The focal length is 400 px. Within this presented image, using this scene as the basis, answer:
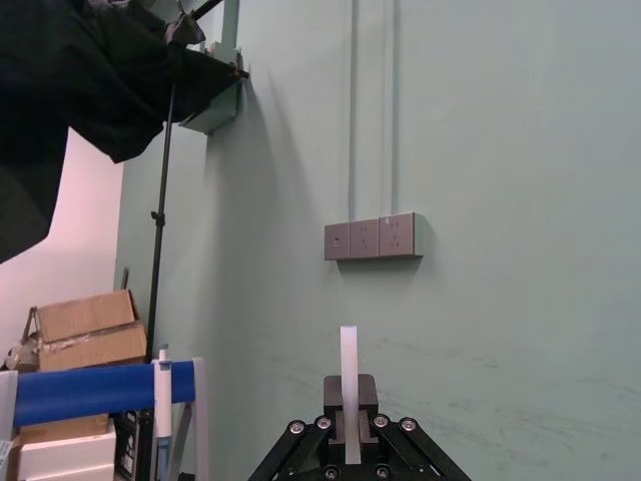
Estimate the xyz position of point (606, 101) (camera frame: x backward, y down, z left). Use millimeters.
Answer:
(-589, -219, -425)

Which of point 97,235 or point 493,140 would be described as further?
point 97,235

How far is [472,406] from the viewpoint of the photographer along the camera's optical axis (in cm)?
69.9

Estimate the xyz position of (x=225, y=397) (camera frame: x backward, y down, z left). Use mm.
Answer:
(-1327, 508, 332)

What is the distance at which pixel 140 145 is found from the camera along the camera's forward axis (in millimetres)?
1220

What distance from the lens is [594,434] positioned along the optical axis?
562mm

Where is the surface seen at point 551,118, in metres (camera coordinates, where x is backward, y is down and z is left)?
(-0.643, -0.211, -0.373)

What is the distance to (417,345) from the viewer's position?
0.80 m

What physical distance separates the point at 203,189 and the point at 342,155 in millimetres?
790

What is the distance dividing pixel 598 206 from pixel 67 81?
1226mm

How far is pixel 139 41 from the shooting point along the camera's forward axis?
1.06 metres

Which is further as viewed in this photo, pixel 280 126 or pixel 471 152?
pixel 280 126

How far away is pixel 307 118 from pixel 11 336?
6.823ft

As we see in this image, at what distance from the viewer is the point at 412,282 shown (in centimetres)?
81.6

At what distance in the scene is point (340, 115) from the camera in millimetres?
1021

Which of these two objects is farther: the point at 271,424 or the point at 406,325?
the point at 271,424

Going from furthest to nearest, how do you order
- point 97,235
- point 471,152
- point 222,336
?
1. point 97,235
2. point 222,336
3. point 471,152

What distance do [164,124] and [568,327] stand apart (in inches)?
47.54

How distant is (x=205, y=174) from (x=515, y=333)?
1.30 m

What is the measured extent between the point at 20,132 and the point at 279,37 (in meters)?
0.81

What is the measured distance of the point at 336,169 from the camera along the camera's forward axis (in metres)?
1.01

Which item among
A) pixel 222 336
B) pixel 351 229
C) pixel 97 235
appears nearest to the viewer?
pixel 351 229

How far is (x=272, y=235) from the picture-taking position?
1199 mm
